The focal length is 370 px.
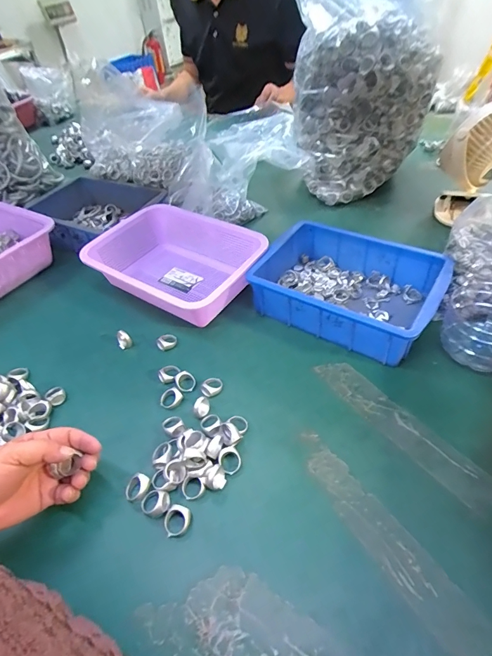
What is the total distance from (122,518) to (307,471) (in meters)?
0.196

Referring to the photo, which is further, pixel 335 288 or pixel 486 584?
pixel 335 288

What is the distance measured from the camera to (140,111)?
0.754 metres

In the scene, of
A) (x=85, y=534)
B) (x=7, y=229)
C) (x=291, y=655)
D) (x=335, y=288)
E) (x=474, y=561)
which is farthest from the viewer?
(x=7, y=229)

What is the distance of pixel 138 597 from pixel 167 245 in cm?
53.5

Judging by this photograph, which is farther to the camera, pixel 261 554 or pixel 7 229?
pixel 7 229

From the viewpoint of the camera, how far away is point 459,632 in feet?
0.980

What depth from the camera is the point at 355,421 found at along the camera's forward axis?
435 mm

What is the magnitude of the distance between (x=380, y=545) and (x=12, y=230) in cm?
76.4

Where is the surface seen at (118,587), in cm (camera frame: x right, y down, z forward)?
(-11.6, 23.6, 34.0)

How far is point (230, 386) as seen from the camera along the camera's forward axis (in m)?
0.486

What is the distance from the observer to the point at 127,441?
442 millimetres

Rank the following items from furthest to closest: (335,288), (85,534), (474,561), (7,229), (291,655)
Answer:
(7,229)
(335,288)
(85,534)
(474,561)
(291,655)

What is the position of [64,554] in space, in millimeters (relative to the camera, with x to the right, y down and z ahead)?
(-177, 221, 364)

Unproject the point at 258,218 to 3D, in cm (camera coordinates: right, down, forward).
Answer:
(2.6, -22.9, 78.1)

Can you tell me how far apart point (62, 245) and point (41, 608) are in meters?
0.643

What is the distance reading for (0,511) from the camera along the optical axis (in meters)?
0.332

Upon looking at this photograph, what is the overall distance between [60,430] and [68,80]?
4.348 ft

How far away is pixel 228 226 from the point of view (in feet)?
2.097

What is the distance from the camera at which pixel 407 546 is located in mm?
342

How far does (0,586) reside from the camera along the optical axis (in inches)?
9.59

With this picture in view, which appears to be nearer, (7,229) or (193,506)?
(193,506)

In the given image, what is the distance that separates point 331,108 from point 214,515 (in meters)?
0.730
